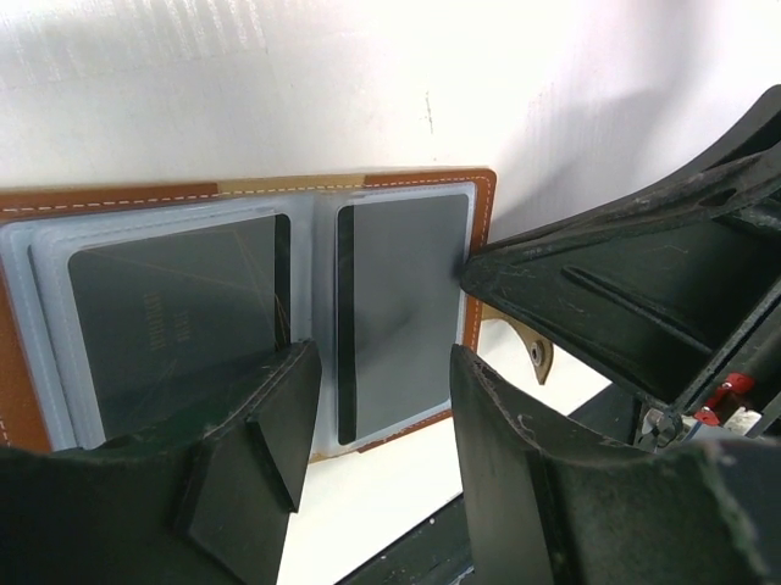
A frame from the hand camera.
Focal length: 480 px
Q1. Horizontally in the frame, is the card holder at <144, 307> to the right or left of the hand?
A1. left

Q2. Hey, if someone wanted to slide the black card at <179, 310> so it lines up with the gripper, would they push it right or left in the photo?
A2. right

